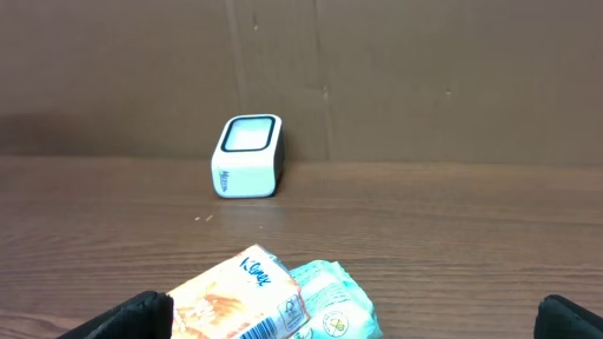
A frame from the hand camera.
With respect to the fingertips, the orange Kleenex tissue pack at x=242, y=311 shows up on the left side of the frame.
Measured along the camera's axes, the move that sends the teal pack at x=340, y=332 to where the orange Kleenex tissue pack at x=242, y=311 is comes to 0.05 metres left, 0.01 metres up and 0.01 metres back.
